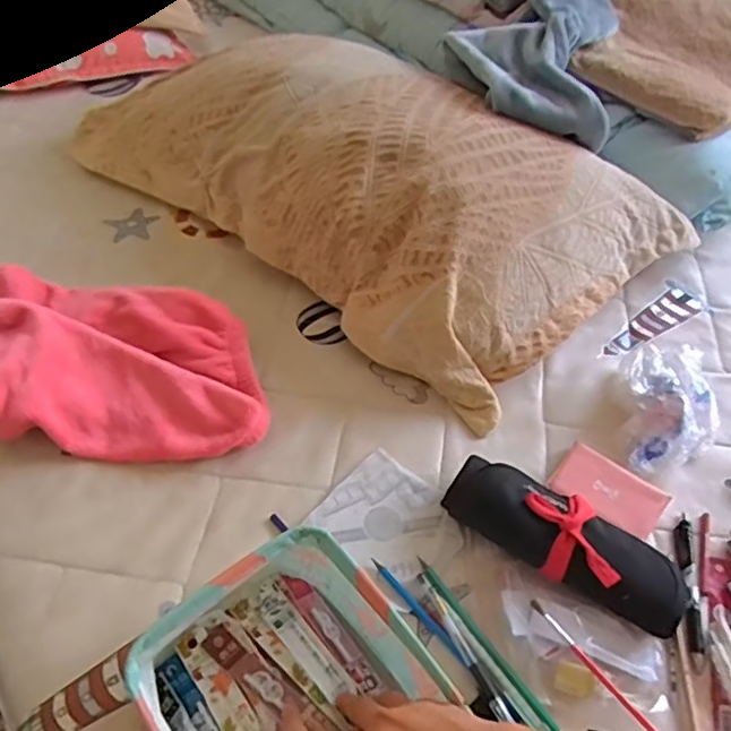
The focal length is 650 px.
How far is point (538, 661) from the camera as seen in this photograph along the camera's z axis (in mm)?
532

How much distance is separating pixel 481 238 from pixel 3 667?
571 millimetres

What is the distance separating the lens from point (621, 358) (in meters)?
0.74

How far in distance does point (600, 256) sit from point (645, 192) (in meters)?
0.11

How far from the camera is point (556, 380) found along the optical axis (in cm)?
72.6

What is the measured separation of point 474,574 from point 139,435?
34.1 centimetres

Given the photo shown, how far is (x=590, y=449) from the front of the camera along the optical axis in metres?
0.65

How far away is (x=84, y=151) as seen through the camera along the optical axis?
0.90 m

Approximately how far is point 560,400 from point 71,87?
88.9 centimetres

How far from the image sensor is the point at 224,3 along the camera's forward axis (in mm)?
1218

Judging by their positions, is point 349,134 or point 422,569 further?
point 349,134

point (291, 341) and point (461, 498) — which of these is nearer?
point (461, 498)

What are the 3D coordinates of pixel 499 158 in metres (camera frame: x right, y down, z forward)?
(0.148, -0.228, 0.718)

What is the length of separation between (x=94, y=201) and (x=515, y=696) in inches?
30.47

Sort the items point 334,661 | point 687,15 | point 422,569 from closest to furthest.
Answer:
point 334,661 → point 422,569 → point 687,15

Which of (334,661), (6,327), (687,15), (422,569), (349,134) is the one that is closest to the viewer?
(334,661)

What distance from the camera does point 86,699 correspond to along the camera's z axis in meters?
0.50

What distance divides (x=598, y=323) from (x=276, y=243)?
398mm

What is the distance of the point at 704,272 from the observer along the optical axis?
0.85 m

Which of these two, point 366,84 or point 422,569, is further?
point 366,84

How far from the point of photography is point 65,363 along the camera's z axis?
2.116 ft

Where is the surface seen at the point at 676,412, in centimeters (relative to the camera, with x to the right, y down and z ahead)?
(31.1, 4.7, 65.1)

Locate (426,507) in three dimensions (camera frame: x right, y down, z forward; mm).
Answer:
(57, 135, 617)
